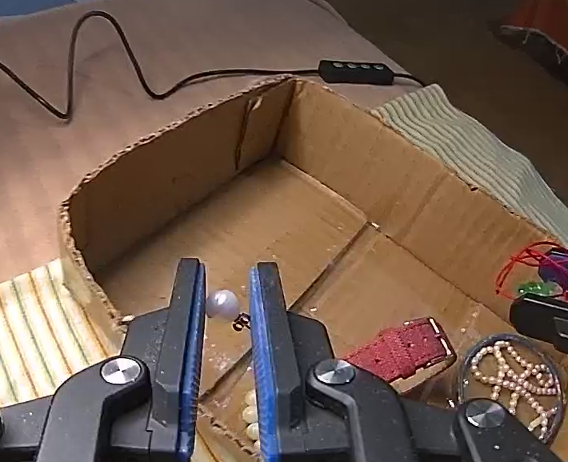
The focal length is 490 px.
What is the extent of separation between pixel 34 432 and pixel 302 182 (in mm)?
244

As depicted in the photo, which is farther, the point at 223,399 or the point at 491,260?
the point at 491,260

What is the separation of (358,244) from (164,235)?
0.109 metres

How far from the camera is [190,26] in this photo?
0.403 metres

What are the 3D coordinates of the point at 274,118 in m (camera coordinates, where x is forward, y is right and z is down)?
(0.283, -0.005, -0.065)

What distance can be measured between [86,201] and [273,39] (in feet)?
0.957

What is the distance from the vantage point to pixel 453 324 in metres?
0.262

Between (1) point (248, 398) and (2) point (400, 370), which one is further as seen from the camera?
(1) point (248, 398)

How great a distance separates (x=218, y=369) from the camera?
212 millimetres

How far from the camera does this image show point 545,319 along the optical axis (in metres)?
0.173

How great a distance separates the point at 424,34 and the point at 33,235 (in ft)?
4.384

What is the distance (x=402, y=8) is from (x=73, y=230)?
4.839 ft

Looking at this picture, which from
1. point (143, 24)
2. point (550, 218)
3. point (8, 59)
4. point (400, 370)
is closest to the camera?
point (400, 370)

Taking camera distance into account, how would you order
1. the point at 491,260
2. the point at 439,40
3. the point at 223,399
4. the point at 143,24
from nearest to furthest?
the point at 223,399
the point at 491,260
the point at 143,24
the point at 439,40

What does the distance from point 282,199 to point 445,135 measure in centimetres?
16.9

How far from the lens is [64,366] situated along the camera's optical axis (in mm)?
197

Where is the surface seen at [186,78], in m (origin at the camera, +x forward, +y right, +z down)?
(0.349, -0.072, -0.113)

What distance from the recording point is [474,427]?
0.240ft

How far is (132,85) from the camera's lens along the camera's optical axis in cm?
33.3

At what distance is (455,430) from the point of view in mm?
76

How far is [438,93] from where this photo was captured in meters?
0.414

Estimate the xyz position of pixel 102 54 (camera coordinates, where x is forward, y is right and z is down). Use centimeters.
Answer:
(34.8, -14.1, -13.6)

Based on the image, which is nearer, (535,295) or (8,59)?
(535,295)
